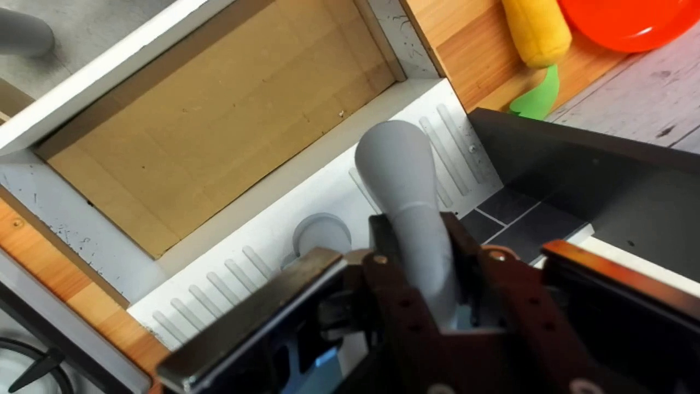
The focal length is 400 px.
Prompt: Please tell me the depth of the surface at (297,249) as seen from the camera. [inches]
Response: 13.3

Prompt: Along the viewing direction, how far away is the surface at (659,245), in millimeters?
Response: 230

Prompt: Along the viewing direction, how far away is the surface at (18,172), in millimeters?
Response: 321

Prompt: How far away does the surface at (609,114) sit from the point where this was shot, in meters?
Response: 0.306

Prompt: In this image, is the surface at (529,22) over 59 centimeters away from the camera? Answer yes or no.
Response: no

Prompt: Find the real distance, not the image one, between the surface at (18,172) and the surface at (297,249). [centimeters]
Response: 23.0

